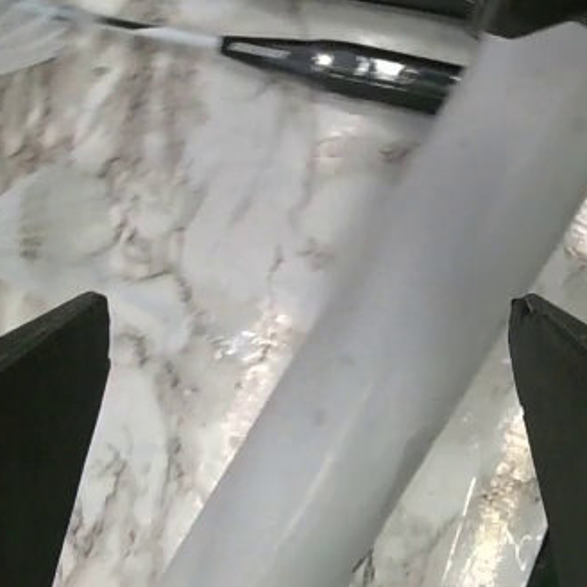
Would turning the camera to the left make the white tube seen at (480, 210) drift toward the edge of the frame?

yes

When listing objects in order starting from the image's left edge, does the white tube seen at (480, 210) come before or after the gripper?

after

